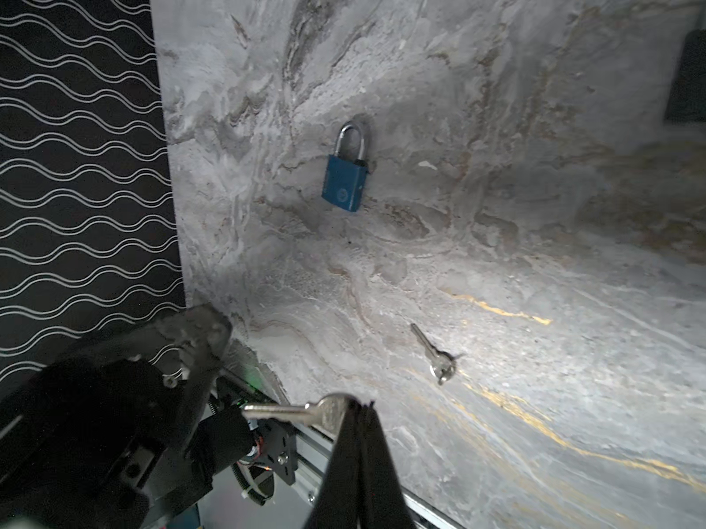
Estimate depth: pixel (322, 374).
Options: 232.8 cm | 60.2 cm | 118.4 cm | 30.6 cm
30.6 cm
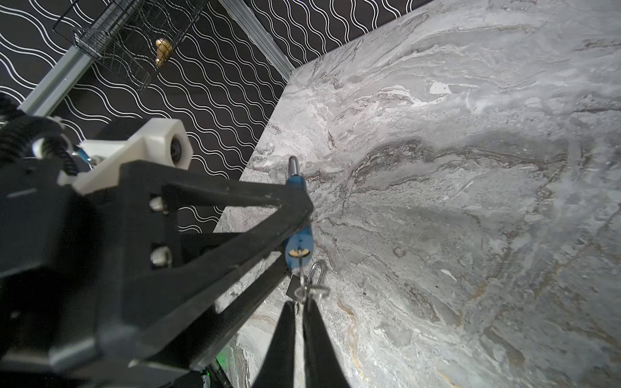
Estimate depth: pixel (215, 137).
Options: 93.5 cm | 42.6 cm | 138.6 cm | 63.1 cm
63.1 cm
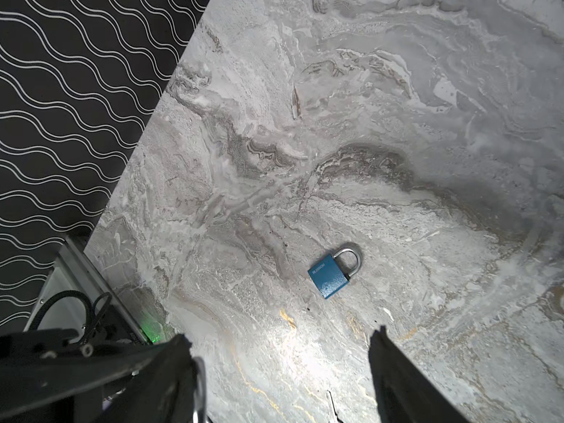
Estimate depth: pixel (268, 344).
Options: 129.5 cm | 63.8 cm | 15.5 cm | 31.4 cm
31.4 cm
